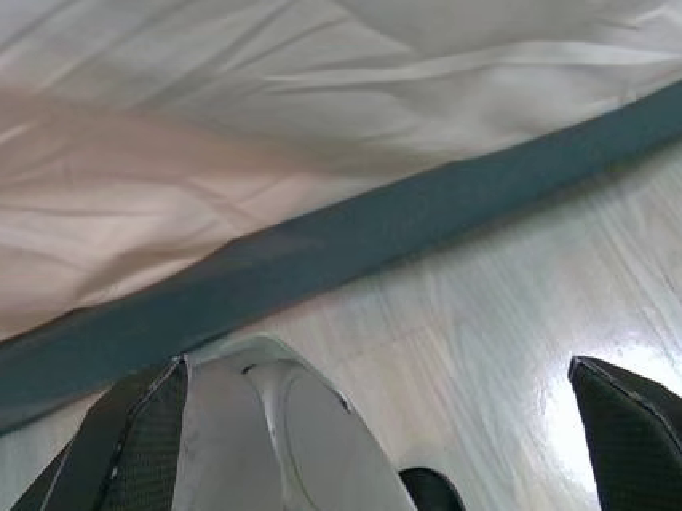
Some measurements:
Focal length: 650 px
Q: What's the depth to the pale wood floor at 583,283? In inches, please. Tell me briefly.
A: Close to 22.2 inches.
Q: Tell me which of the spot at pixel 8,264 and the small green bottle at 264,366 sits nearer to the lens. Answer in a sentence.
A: I don't see the small green bottle anywhere in the frame.
